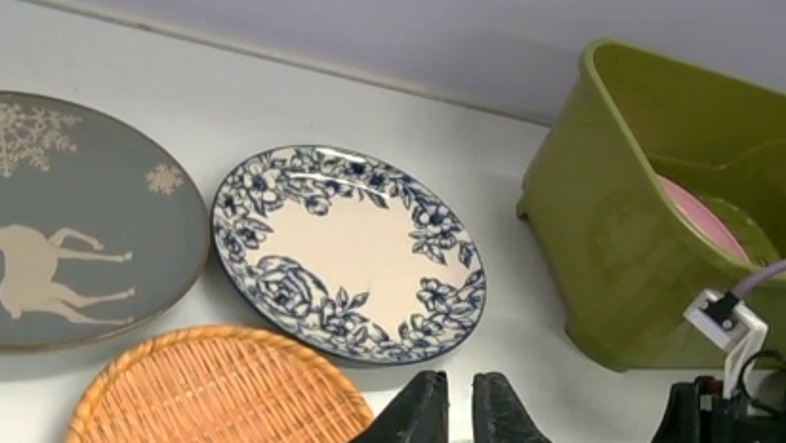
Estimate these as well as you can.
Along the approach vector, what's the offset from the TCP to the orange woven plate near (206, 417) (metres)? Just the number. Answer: 0.141
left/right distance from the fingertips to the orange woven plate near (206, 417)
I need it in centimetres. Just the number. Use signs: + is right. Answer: -15.7
